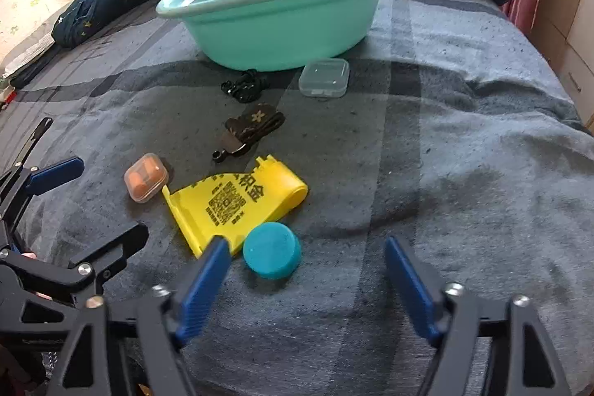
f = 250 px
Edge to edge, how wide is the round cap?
About 1.2 inches.
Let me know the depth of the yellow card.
About 5.8 inches.
